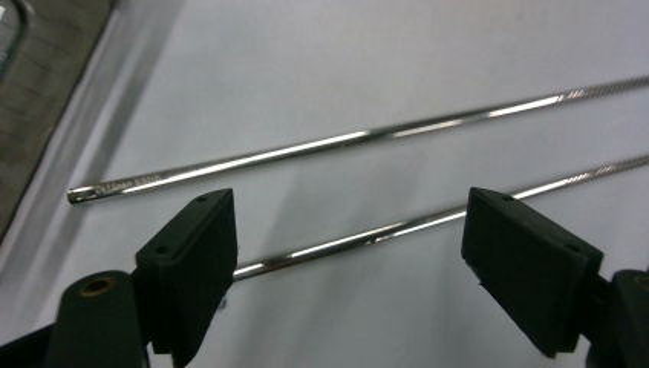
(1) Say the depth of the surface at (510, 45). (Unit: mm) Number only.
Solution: 139
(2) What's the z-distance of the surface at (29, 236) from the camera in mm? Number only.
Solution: 139
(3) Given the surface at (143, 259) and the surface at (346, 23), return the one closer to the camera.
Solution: surface at (143, 259)
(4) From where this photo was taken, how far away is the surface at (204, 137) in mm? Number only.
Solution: 140
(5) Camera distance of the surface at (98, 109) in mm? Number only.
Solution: 141
